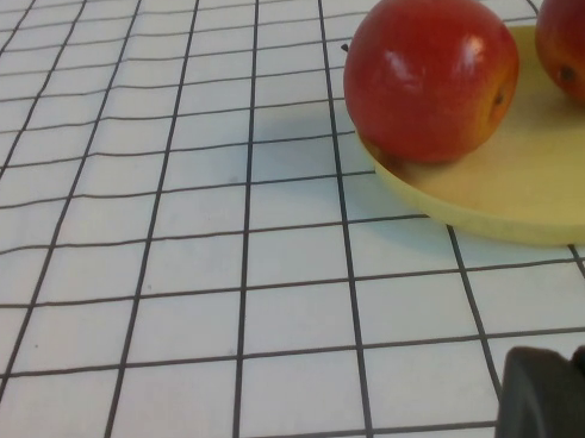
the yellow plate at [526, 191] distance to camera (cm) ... 35
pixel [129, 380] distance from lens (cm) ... 29
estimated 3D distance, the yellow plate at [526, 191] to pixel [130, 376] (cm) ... 20
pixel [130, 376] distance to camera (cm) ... 29
